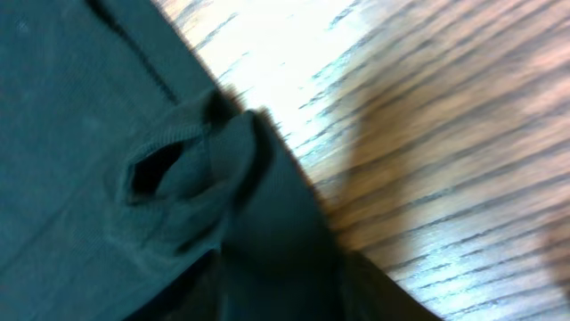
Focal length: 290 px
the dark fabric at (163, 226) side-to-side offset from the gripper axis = Left: 1.6 inches.
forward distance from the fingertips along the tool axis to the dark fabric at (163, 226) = 0.4 inches.
